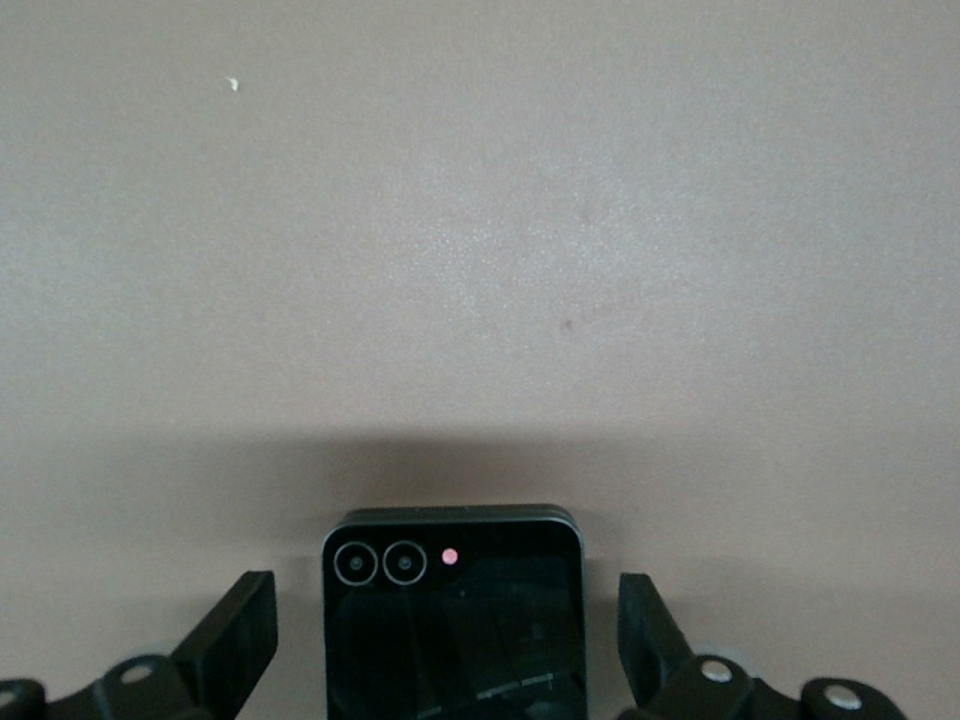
How far am I from the small squarish black phone located at 452,615, measured at the fingertips? (Unit: centimeters) Roughly is fine. Answer in JSON.
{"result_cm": 1}
